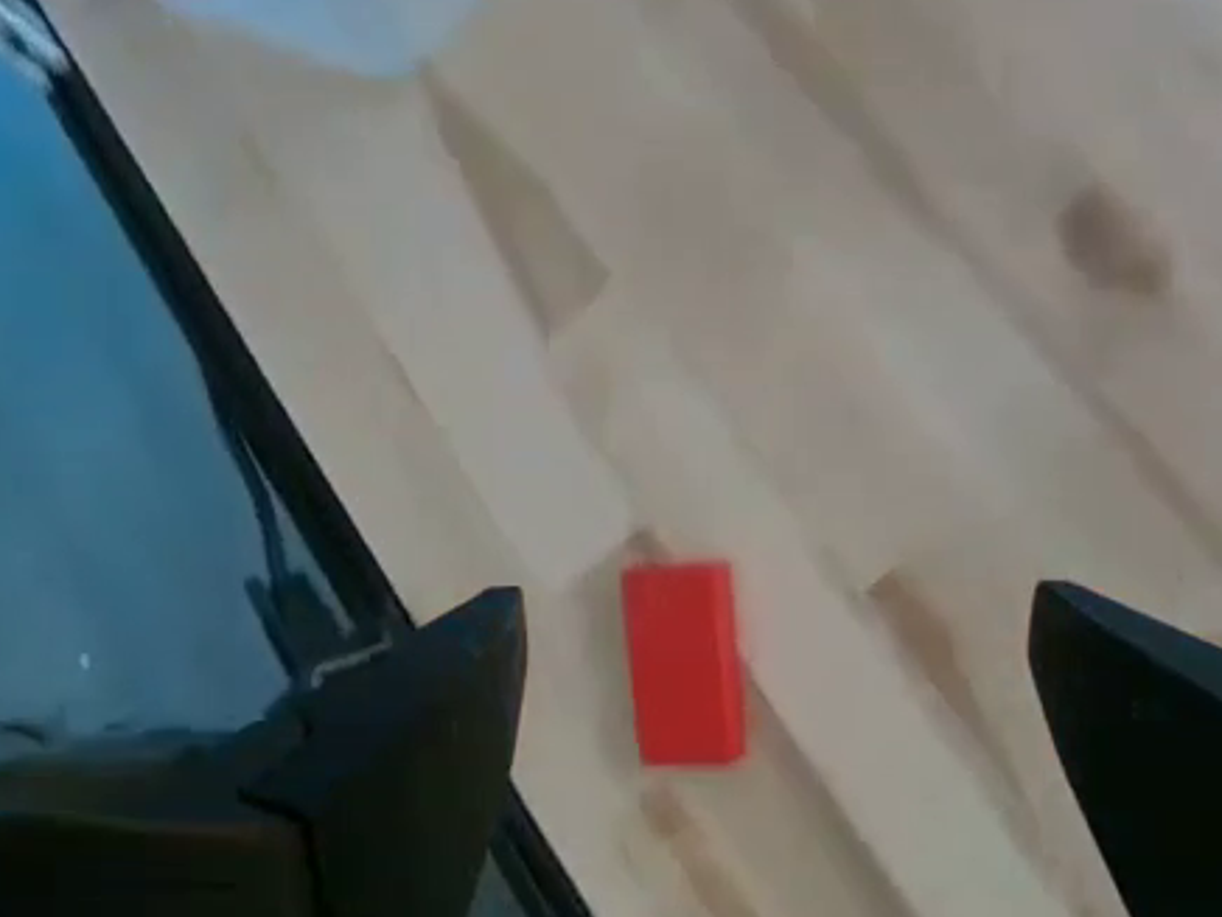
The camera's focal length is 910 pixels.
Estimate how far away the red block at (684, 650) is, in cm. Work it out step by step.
Actual span ≈ 6.2 cm
Endpoints: (674, 561), (697, 767)
Span in pixels = √((697 − 674)² + (767 − 561)²) = 207 px
Distance = focal length × actual span ÷ span in pixels = 910 × 6.2 ÷ 207 = 27.3 cm
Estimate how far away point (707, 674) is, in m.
0.273
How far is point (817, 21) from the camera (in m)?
0.275
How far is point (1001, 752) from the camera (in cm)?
25.7
